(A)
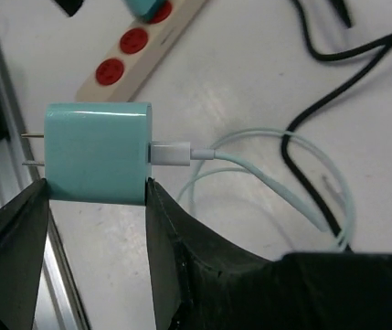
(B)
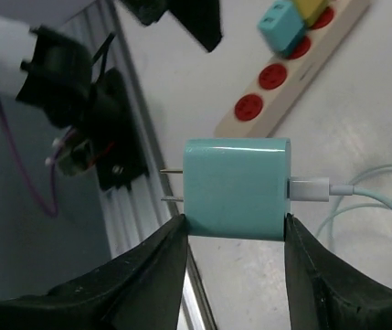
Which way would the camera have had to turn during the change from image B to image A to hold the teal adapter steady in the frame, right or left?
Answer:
left
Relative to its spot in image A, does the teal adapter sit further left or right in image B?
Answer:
right
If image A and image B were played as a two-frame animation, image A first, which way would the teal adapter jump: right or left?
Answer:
right
